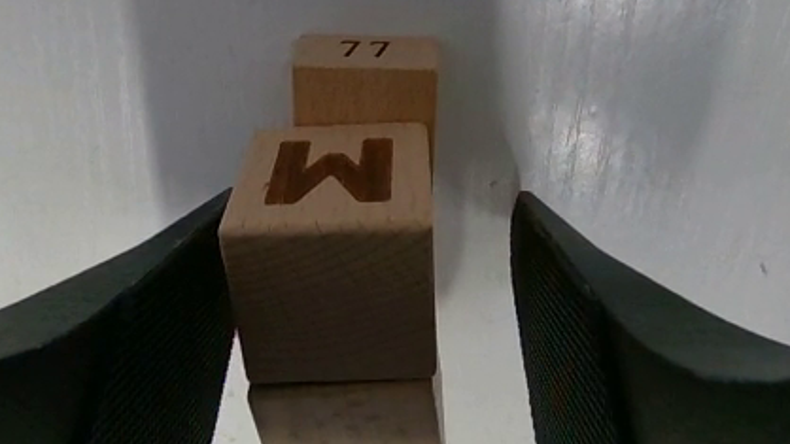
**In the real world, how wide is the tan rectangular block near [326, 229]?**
3.0 centimetres

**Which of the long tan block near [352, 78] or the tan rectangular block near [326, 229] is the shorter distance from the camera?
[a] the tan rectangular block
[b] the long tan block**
[a] the tan rectangular block

